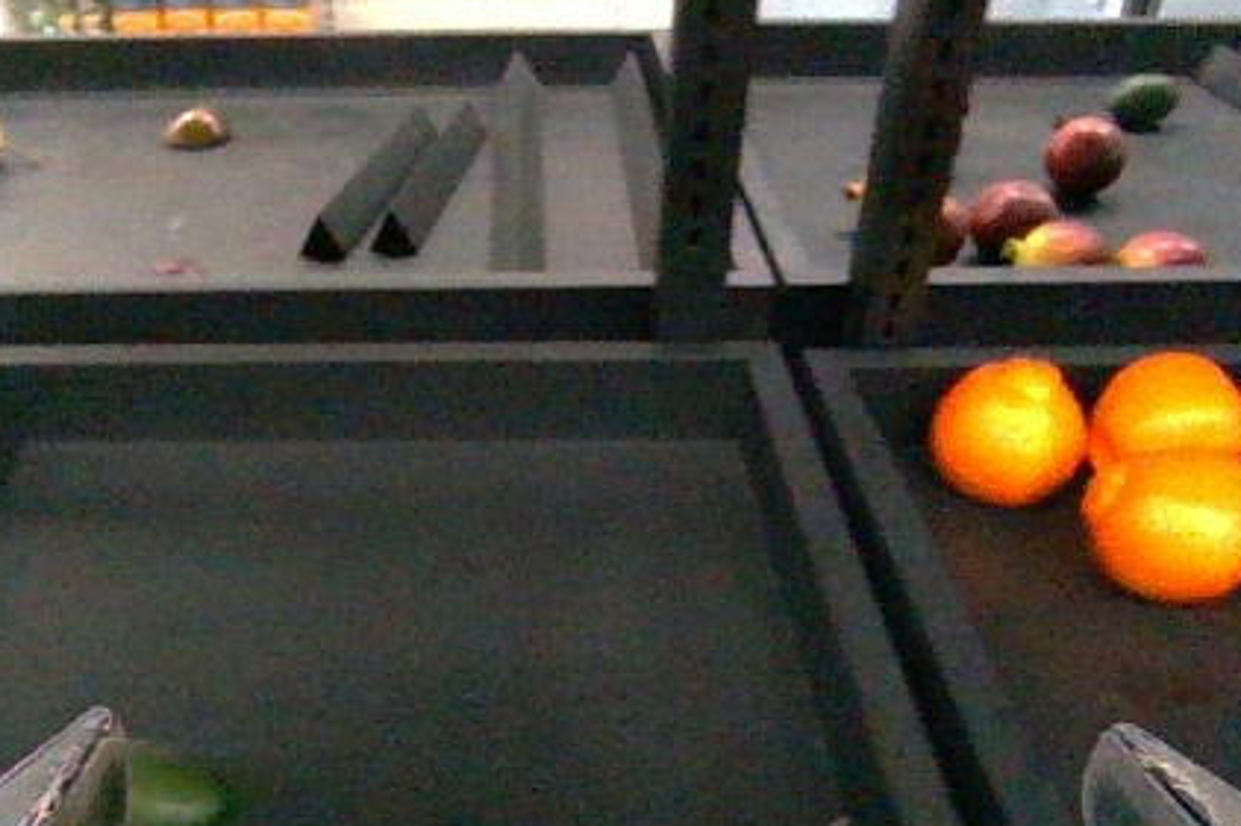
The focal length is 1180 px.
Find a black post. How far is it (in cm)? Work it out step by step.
Position in the image: (721, 89)
Endpoints: (673, 55), (752, 62)
Apparent size = sqrt((752 - 673)^2 + (62 - 55)^2) = 79 px
Physical size: about 5.0 cm
Depth = focal length * physical size / apparent size = 1180 * 5.0 / 79 = 74.7 cm
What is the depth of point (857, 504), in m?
0.716
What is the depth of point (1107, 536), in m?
0.716
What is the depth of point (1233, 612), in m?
0.709
